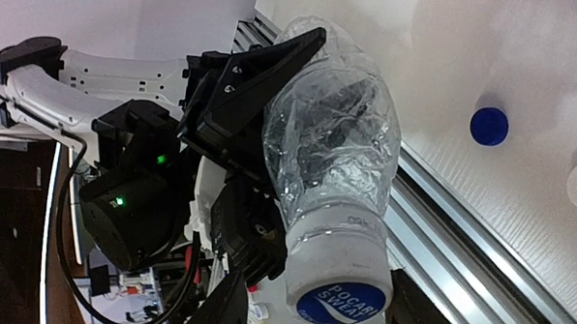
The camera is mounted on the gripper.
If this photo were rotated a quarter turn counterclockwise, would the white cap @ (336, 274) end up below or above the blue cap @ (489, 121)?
below

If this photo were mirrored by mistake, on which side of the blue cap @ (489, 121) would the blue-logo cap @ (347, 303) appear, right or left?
right

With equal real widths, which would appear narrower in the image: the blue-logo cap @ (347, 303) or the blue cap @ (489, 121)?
the blue cap

